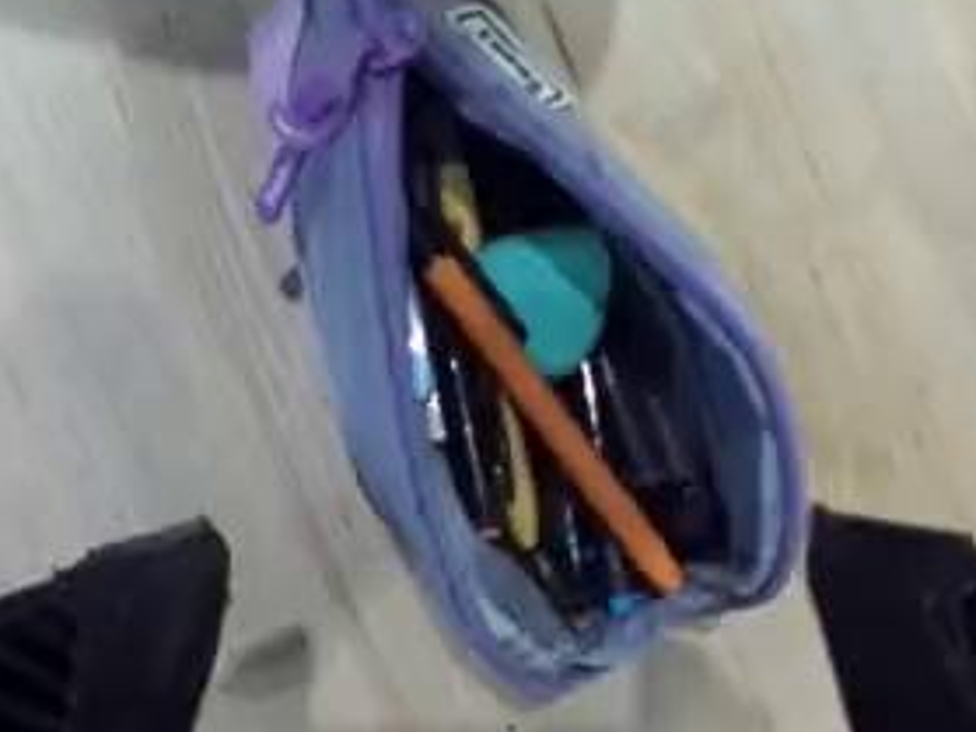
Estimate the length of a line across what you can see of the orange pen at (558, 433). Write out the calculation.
Real size ≈ 11.3 cm
Endpoints: (432, 259), (673, 591)
Apparent size = √((673 - 432)² + (591 - 259)²) = 410 px
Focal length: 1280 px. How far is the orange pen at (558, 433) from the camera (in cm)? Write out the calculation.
Depth = focal length × real size / apparent size = 1280 × 11.3 / 410 = 35.3 cm
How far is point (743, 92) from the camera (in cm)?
42.1
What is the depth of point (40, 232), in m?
0.377
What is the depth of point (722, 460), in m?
0.340
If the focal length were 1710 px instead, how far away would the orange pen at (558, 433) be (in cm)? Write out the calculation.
Depth = focal length × real size / apparent size = 1710 × 11.3 / 410 = 47.1 cm
